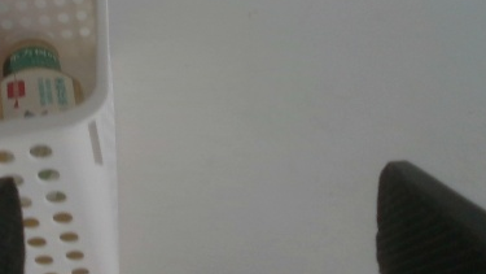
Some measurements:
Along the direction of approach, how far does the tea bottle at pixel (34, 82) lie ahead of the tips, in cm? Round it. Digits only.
25
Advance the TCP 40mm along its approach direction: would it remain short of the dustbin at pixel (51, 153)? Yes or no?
Yes.
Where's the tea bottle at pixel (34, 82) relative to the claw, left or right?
left
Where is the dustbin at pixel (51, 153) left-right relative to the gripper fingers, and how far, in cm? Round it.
6 to the left
